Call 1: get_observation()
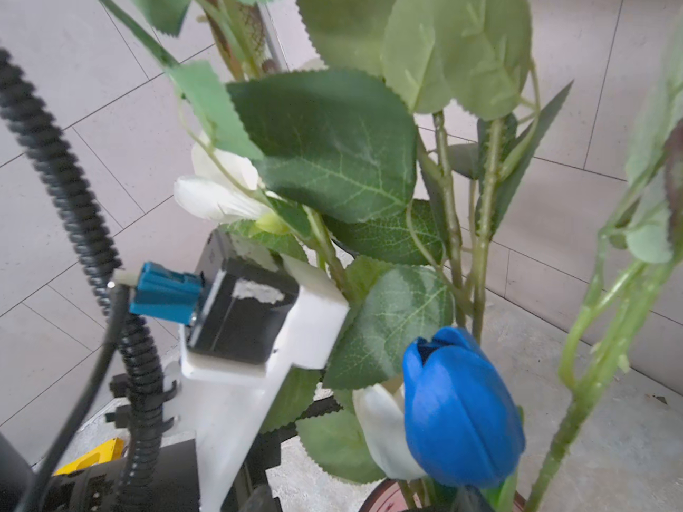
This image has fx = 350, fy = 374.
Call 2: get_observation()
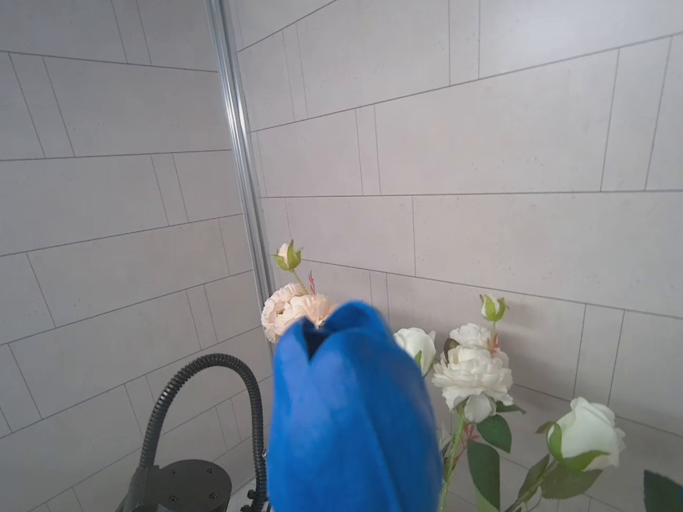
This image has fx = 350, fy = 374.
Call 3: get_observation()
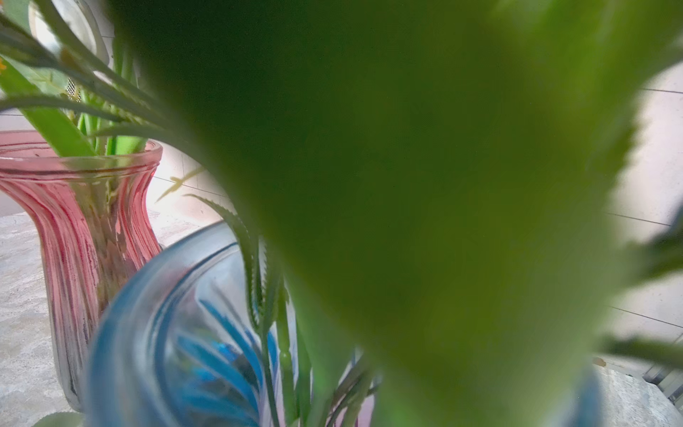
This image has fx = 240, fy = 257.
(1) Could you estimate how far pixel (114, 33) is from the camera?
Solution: 11.1 centimetres
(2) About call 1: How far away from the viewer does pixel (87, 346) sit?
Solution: 59.5 centimetres
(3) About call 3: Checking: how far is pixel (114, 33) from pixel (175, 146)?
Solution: 5.2 centimetres
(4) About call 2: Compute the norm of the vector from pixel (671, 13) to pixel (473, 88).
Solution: 17.8 centimetres
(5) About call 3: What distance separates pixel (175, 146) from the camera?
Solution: 12.3 centimetres
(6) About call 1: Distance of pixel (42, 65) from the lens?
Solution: 46.6 centimetres
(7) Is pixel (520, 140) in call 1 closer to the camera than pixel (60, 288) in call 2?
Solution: yes
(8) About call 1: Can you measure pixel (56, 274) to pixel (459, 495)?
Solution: 63.8 centimetres
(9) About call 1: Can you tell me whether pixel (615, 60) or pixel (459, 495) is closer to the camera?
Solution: pixel (459, 495)
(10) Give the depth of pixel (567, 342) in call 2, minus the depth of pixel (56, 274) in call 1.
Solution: -12.7 centimetres
